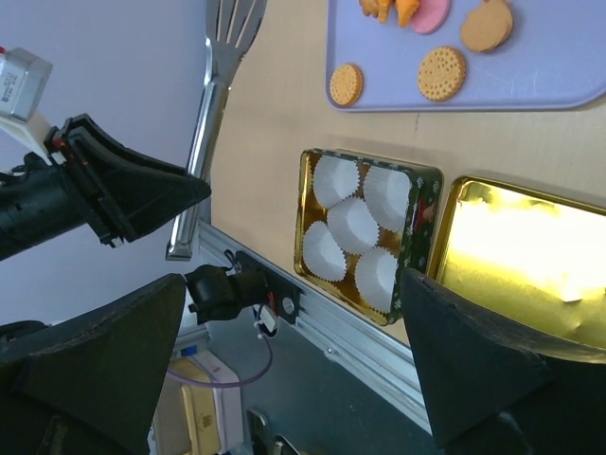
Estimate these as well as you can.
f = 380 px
If the orange cookie at [442, 65] is the target, is a leftward correction in the camera view the wrong move?
yes

Is the part of the square gold tin at [521, 251] lost if only the right half of the frame is kept?
no

